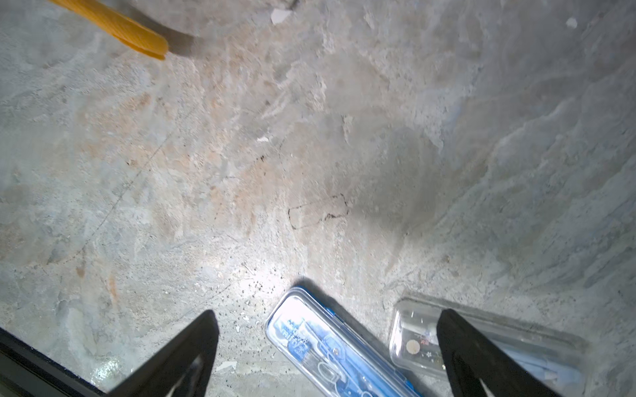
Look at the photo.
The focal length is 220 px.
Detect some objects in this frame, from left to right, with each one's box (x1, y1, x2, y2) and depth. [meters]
- yellow handle tool: [50, 0, 168, 60]; 0.194 m
- blue plastic case: [265, 287, 421, 397]; 0.189 m
- clear plastic case: [390, 300, 586, 397]; 0.179 m

